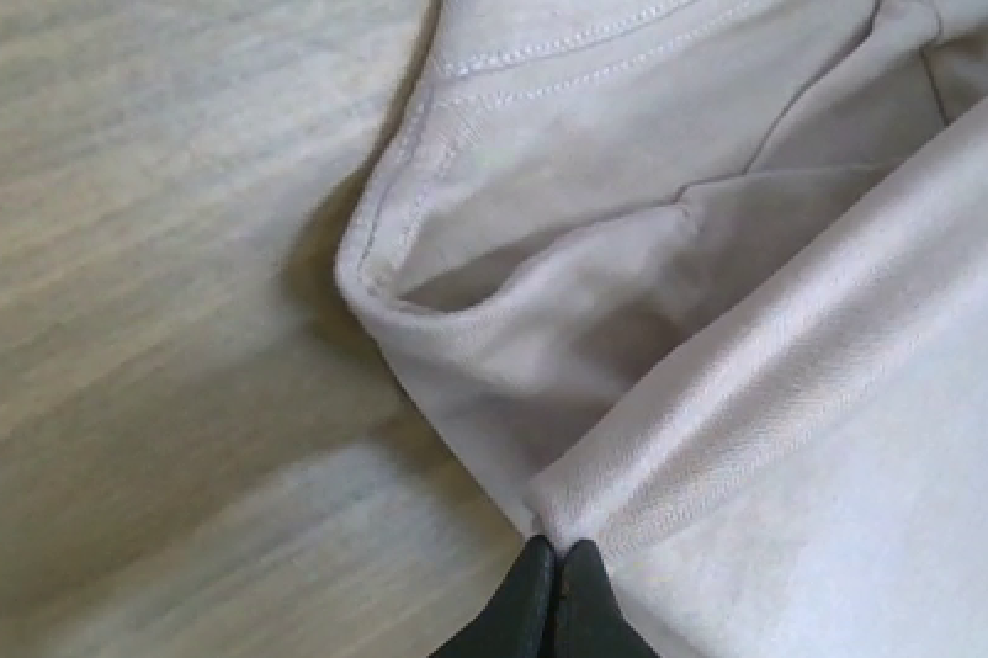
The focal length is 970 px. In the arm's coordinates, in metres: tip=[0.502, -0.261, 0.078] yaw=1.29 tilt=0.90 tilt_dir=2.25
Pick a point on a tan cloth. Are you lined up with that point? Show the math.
Tan cloth: at (799, 398)
Going straight down, the gripper lands at: (411, 491)
Error right in the image ≈ 0.050 m
Error up in the image ≈ 0.021 m
Image right, in the arm's axes = (cos(yaw), sin(yaw)) = (cos(1.29), sin(1.29)) = (0.277, 0.961)
Image up, in the arm's axes = (-sin(yaw), cos(yaw)) = (-0.961, 0.277)
Move = error right × image right + error up × image up = 0.050 × (0.277, 0.961) + 0.021 × (-0.961, 0.277) = (-0.006, 0.054) m
Target = tip + move = (0.502, -0.261) + (-0.006, 0.054) = (0.496, -0.207) m
Length of the move = √((-0.006)² + 0.054²) = 0.054 m
Lined up (within 0.02 m)? 0.054 ≥ 0.02, so no
